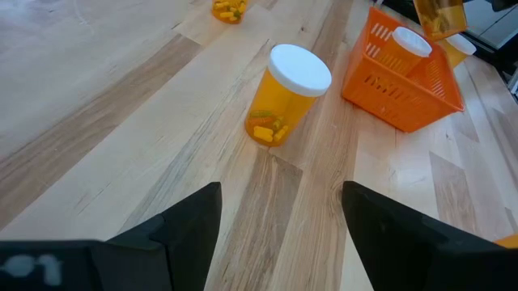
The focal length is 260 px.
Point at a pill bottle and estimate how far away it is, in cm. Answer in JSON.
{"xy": [285, 95], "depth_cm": 17.1}
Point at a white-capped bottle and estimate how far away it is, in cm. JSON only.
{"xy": [408, 46], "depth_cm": 27.8}
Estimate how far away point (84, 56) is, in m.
0.201
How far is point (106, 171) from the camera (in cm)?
15.5
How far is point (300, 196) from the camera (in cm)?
19.5
